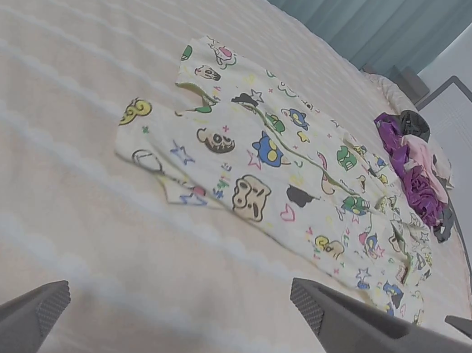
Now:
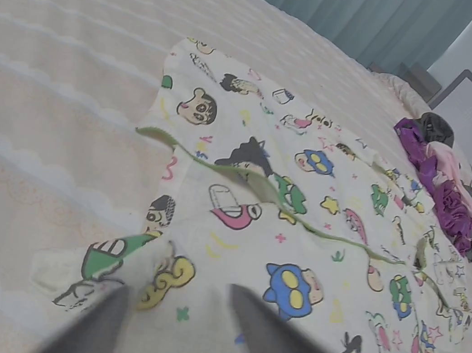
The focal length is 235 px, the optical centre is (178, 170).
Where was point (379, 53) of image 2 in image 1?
[373, 55]
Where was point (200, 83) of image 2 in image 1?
[215, 70]
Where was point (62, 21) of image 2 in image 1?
[110, 14]
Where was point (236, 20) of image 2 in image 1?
[241, 20]
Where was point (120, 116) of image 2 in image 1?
[165, 87]
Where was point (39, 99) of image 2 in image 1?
[110, 70]
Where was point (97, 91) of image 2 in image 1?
[148, 70]
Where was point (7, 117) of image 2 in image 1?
[92, 80]
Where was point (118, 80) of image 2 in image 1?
[160, 63]
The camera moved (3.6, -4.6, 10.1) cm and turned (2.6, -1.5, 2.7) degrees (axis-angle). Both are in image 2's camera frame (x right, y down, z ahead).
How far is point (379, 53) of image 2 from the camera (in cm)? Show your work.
In image 1: (373, 55)
Lens distortion: too large to triangulate
Estimated depth ≈ 117.5 cm
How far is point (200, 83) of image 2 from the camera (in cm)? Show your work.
In image 1: (215, 70)
Lens distortion: too large to triangulate
Estimated depth ≈ 26.1 cm
